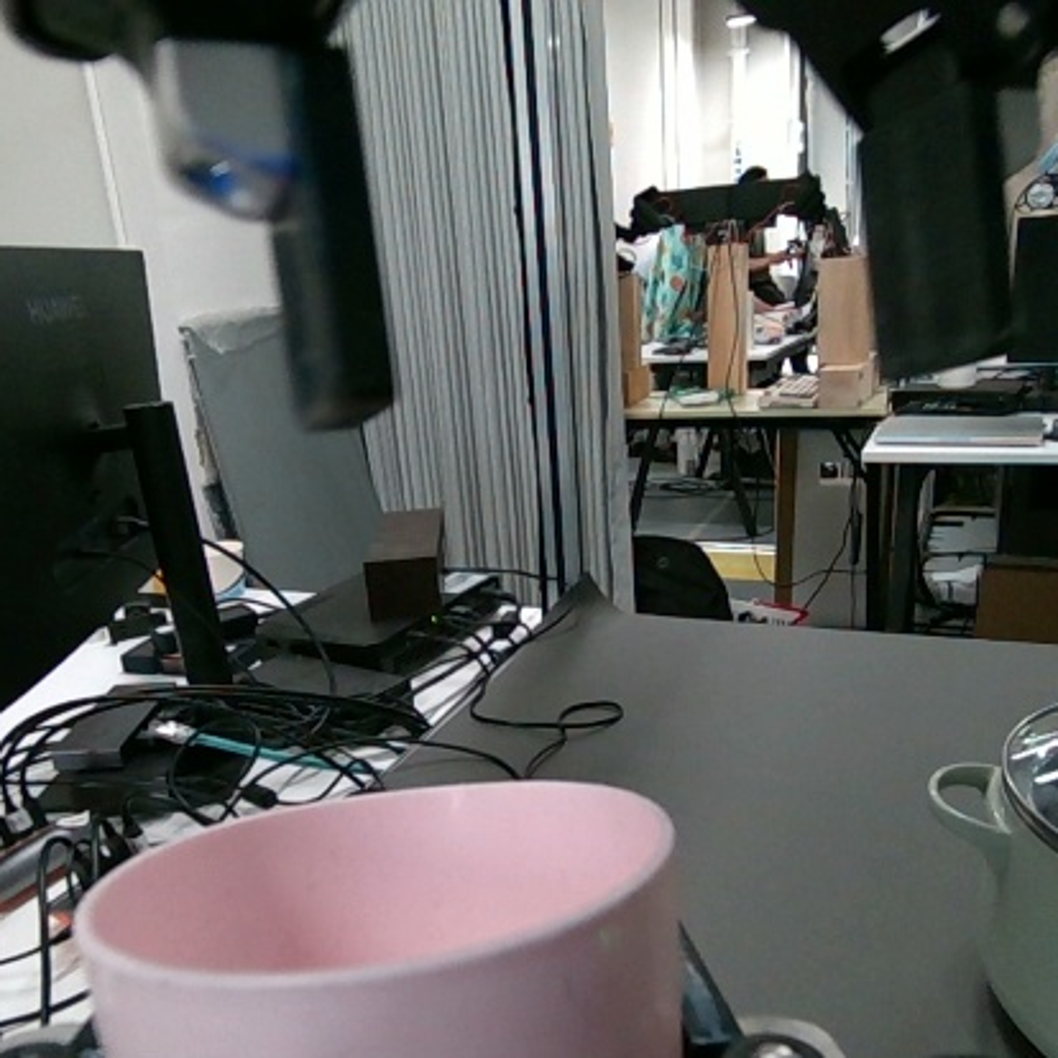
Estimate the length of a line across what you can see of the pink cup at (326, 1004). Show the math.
Physical size ≈ 6.4 cm
Opposite edges: (93, 1004), (681, 1004)
Apparent size = 681 − 93 = 588 px
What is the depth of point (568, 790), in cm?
15.6
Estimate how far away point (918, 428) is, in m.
2.169
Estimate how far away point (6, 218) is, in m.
2.153
